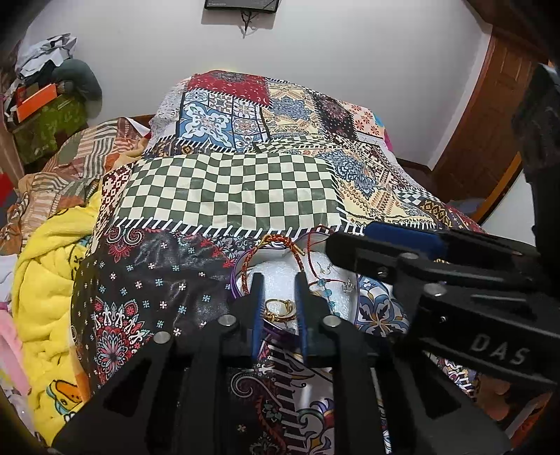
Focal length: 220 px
Q: Distance of the spot at pixel column 395, row 89 from the lens in mm?
A: 1238
Q: Could you tell me how far apart the spot at pixel column 312, row 237 and the spot at pixel column 185, row 120 really are in mm?
A: 368
Q: The spot at pixel column 312, row 237 — depth in mm?
A: 185
